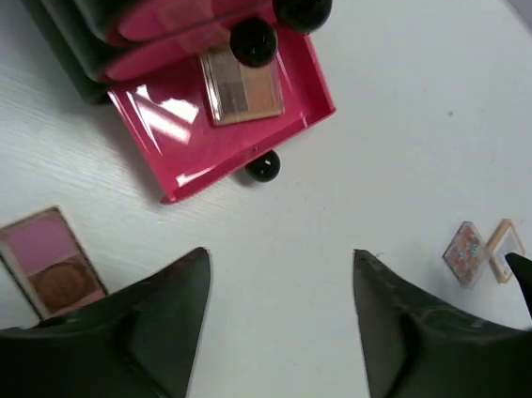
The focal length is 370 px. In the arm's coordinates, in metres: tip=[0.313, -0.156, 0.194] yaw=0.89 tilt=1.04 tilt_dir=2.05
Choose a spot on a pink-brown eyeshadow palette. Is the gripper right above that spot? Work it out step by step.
Pink-brown eyeshadow palette: at (42, 254)
Where the gripper would land: (163, 240)
Error right in the image ≈ -0.082 m
Error up in the image ≈ -0.008 m
Image right, in the arm's axes = (cos(yaw), sin(yaw)) = (cos(0.89), sin(0.89)) = (0.629, 0.777)
Image up, in the arm's axes = (-sin(yaw), cos(yaw)) = (-0.777, 0.629)
Move = error right × image right + error up × image up = -0.082 × (0.629, 0.777) + (-0.008) × (-0.777, 0.629) = (-0.045, -0.069) m
Goal = tip + move = (0.313, -0.156) + (-0.045, -0.069) = (0.268, -0.225) m
Length of the move = √((-0.045)² + (-0.069)²) = 0.082 m
Lined up (within 0.02 m)? 0.082 ≥ 0.02, so no
